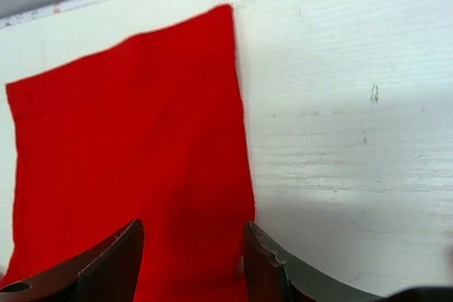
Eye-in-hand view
### how far do the fingers have to go forward to get to the red cloth at pixel (130, 131)
About 2.5 inches.

### Operator check: the red cloth at pixel (130, 131) left or right of TCP?
Left.

